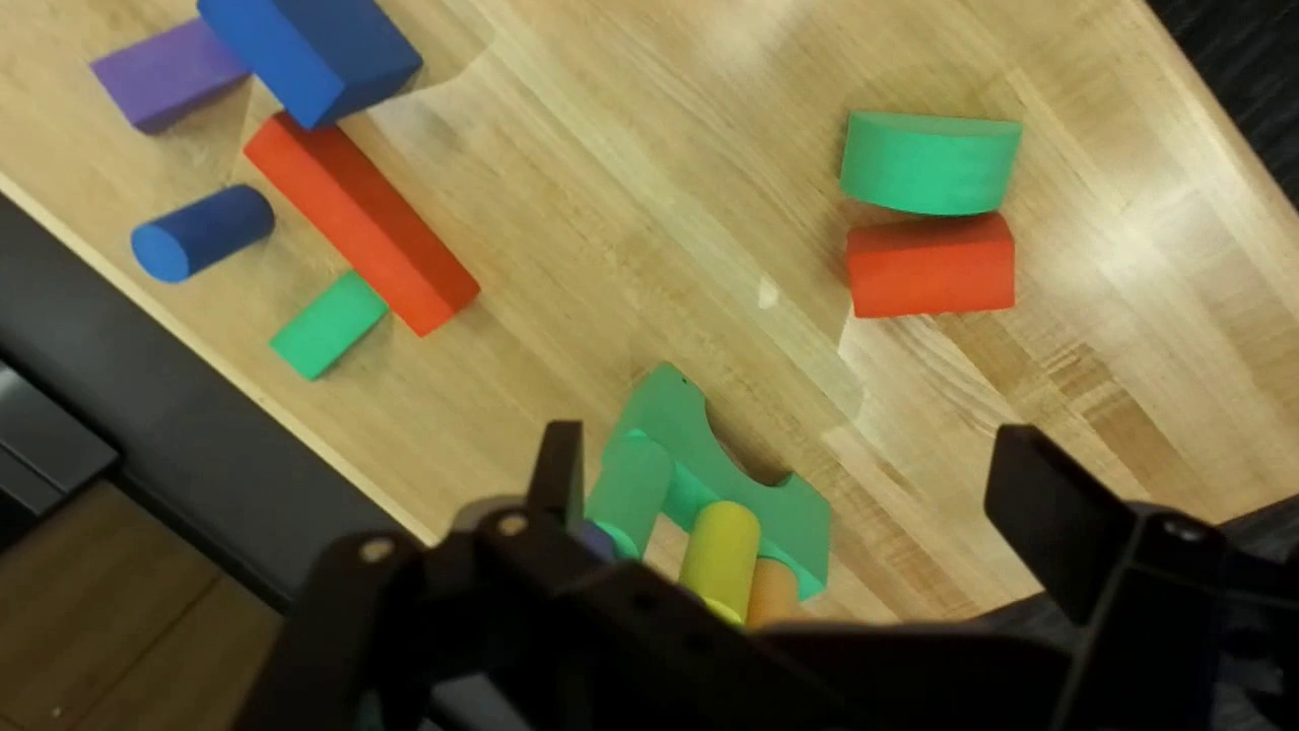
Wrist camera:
(1) Can you work out the 3D position of the blue cylinder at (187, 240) relative to the camera? Please use x right, y down, z forward and give the numbers in centimeters.
Solution: (-26.9, -7.3, 43.3)
